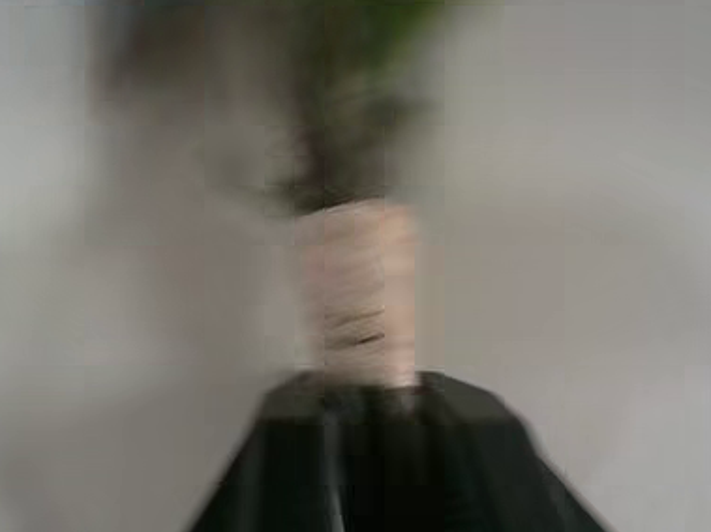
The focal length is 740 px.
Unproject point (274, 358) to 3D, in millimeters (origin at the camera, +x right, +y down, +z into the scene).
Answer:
(-11, 13, 99)

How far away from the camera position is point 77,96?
0.108 meters

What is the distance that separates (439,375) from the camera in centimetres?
9.3

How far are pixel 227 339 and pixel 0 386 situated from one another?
34mm

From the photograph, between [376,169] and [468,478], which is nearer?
[468,478]

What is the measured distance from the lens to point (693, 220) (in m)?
0.101

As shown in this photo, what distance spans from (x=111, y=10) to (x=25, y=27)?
0.013m

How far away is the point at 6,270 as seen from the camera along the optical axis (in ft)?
0.344

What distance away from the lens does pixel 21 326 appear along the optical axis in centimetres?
10.3

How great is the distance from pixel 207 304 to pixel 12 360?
3.0 cm

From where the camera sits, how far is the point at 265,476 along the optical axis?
70 mm

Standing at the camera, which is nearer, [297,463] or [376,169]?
[297,463]

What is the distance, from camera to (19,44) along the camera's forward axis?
0.361 ft

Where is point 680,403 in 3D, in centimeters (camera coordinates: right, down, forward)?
(4.4, 1.9, 10.0)

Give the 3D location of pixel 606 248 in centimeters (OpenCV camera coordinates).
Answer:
(3.3, -0.2, 10.1)

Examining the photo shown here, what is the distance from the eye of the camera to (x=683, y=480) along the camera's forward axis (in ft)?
0.315

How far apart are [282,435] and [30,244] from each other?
0.053 metres

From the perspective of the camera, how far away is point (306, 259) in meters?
0.090

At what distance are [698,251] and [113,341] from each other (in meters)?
0.081
